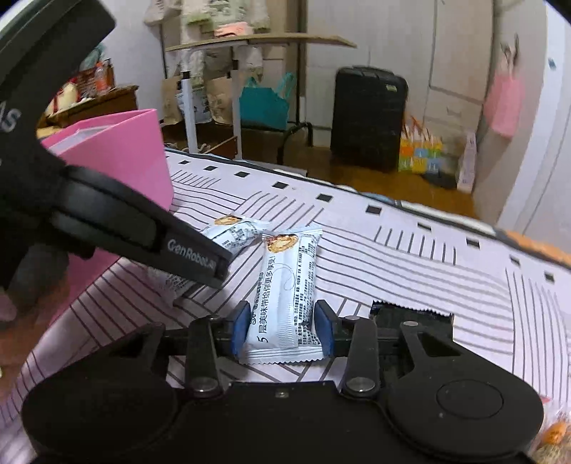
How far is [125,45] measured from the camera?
40.60 inches

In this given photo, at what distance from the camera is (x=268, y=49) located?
129.4 centimetres

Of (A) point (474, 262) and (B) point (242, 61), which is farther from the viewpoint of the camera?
(B) point (242, 61)

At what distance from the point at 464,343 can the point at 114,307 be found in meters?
0.254

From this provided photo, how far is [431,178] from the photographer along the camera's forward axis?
1.260m

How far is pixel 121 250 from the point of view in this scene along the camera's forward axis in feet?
0.232

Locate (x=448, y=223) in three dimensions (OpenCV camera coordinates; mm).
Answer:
(183, -25, 251)

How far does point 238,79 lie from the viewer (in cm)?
98.2

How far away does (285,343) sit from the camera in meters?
0.127

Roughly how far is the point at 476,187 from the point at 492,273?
1.307 m

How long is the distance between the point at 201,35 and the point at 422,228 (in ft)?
4.429

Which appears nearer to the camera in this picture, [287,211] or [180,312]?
[180,312]

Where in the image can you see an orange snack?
(556, 431)

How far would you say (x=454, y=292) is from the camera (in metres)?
0.175

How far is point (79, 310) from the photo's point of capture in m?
0.164

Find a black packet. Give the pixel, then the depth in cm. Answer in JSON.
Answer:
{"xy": [410, 315], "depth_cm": 15.4}

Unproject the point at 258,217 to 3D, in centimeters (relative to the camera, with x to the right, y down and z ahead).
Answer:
(-2.3, -2.8, 25.5)

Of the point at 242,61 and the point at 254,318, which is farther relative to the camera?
the point at 242,61

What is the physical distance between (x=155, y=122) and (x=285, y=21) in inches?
59.48

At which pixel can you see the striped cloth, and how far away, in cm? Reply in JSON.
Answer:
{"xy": [410, 257], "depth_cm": 20.8}

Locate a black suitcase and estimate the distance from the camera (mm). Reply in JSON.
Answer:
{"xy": [367, 121], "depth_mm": 1147}
